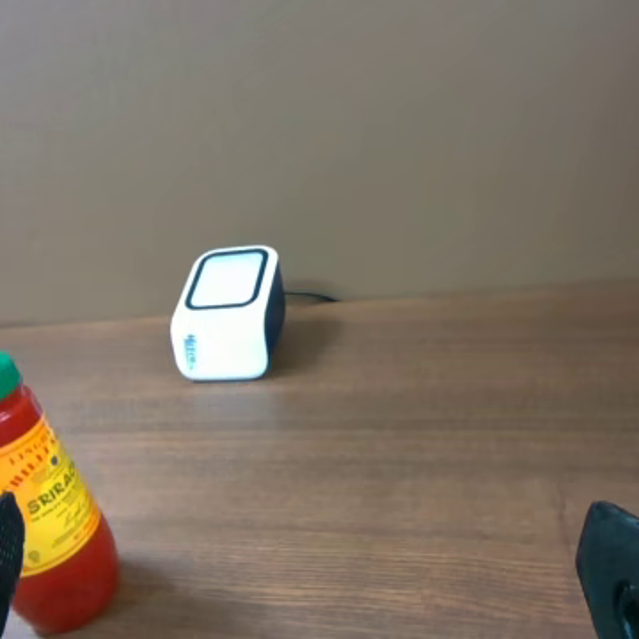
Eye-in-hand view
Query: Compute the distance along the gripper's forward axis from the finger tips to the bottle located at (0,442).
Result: 142 millimetres
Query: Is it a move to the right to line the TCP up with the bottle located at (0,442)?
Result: no
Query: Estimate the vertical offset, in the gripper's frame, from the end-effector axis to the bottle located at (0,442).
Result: 90 millimetres down
